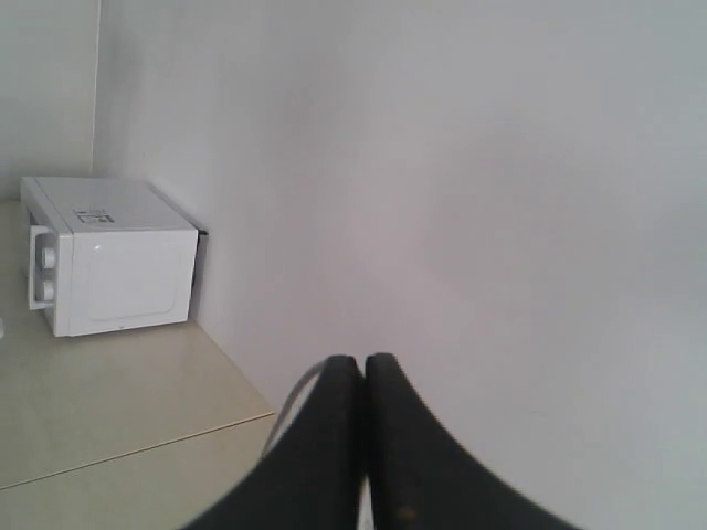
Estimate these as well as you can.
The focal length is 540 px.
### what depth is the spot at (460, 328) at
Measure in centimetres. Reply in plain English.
I'd say 70.7 centimeters.

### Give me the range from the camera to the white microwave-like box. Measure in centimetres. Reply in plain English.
It's about 118.9 centimeters away.

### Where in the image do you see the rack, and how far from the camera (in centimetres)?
The camera can't see the rack from here.

